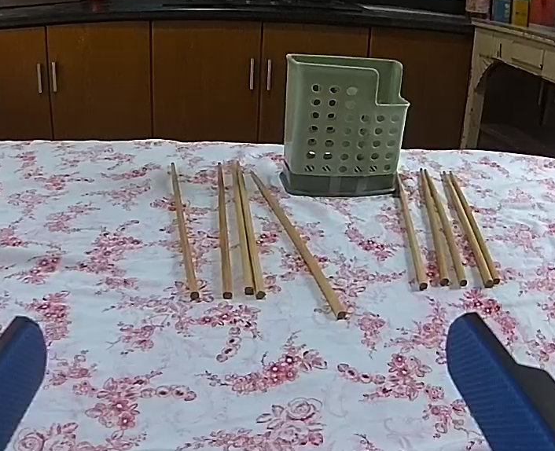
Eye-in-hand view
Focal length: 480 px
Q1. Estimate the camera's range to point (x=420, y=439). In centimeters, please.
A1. Approx. 24.8 cm

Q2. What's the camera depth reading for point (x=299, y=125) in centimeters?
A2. Approx. 49.4 cm

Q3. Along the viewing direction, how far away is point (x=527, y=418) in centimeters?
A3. Approx. 7.9 cm

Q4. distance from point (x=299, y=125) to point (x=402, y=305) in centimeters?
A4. Approx. 22.5 cm

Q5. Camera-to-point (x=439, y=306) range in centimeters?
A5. Approx. 35.9 cm

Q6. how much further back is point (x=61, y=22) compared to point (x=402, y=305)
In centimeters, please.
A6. Approx. 107.9 cm

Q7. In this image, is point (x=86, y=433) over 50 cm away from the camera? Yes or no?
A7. No

